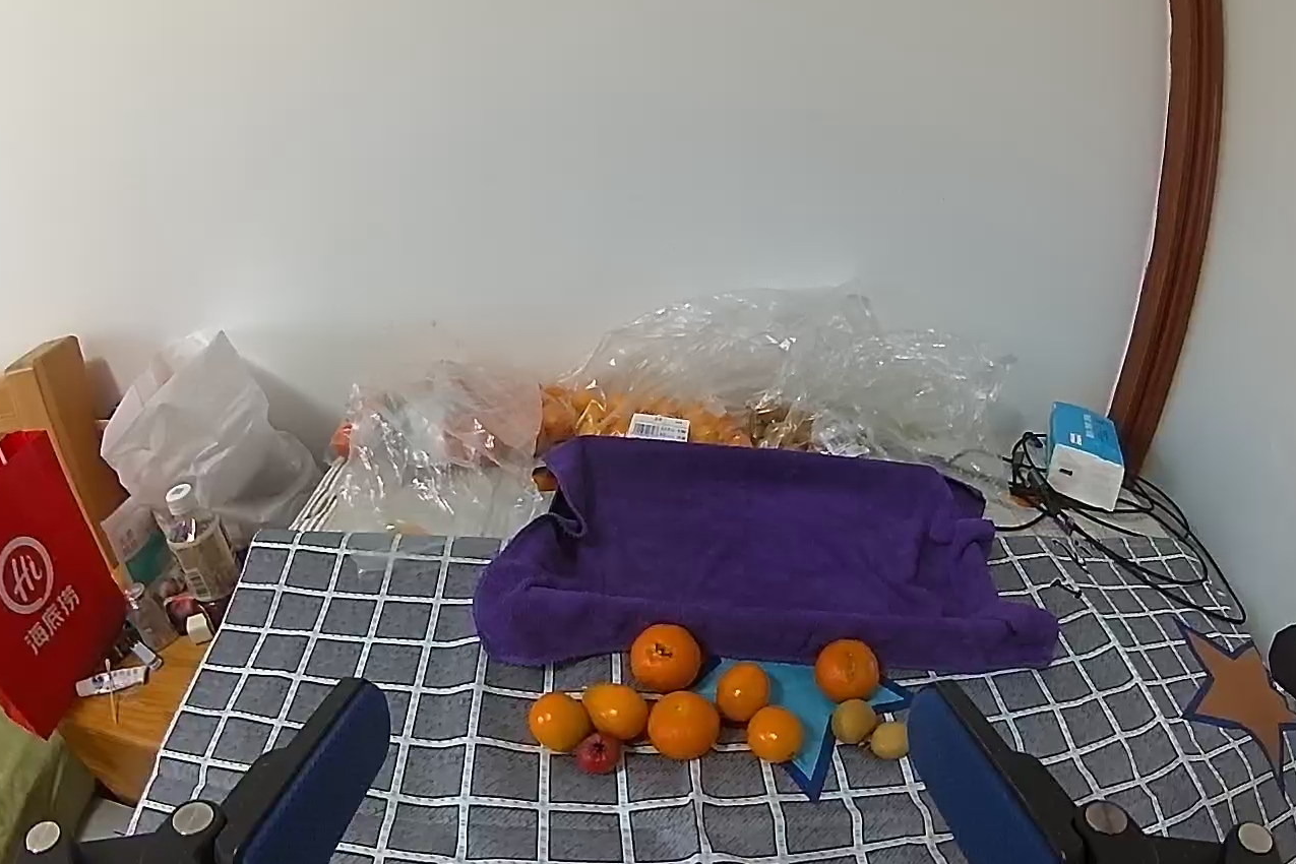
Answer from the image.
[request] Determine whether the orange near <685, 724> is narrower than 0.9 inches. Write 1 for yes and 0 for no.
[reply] 0
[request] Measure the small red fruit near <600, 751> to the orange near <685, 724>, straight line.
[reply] 1.9 inches
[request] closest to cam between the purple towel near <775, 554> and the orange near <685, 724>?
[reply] The orange
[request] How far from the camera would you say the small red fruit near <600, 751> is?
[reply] 12.4 inches
